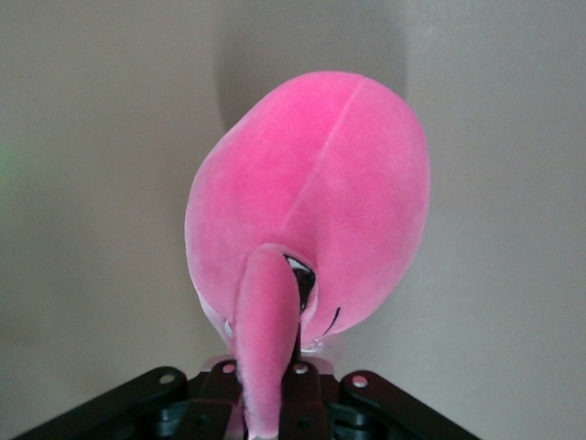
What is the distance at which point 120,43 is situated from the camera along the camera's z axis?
0.297 m

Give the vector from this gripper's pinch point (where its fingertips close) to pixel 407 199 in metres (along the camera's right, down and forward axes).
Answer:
(0.065, -0.074, 0.008)

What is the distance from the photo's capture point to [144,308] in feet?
1.401

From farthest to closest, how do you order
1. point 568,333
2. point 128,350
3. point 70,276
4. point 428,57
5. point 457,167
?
point 128,350 > point 70,276 > point 568,333 > point 457,167 > point 428,57

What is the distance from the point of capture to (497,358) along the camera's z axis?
335 millimetres

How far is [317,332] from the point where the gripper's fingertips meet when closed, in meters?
0.024

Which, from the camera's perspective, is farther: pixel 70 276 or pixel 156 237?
pixel 70 276

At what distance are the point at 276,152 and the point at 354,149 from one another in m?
0.036

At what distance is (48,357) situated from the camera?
525 mm

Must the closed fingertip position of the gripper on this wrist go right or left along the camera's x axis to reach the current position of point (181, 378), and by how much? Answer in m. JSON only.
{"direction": "left", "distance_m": 0.027}

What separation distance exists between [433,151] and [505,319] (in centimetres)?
17.0

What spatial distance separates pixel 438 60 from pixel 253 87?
139mm

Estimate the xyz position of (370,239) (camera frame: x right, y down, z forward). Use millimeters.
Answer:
(34, 7, 162)

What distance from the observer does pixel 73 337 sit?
0.488m

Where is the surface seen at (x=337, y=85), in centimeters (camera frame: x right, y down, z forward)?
(2.0, -6.8, 17.3)

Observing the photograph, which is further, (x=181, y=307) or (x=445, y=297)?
(x=181, y=307)

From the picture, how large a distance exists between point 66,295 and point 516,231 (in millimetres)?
510

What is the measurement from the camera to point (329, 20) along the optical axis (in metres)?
0.250

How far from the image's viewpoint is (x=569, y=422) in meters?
0.345

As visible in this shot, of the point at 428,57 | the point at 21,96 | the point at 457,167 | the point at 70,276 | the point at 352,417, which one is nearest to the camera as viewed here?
the point at 352,417

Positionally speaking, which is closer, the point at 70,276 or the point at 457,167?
the point at 457,167

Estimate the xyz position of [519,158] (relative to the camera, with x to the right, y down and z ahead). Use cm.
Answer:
(16.4, -4.8, 25.8)

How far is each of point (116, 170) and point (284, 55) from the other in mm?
205

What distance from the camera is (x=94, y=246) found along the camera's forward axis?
0.404 m

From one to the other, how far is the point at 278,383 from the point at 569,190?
0.263 m

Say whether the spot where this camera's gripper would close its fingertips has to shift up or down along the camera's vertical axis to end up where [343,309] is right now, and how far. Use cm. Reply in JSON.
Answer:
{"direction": "up", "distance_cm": 2.3}

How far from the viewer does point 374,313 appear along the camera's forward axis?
1.141ft
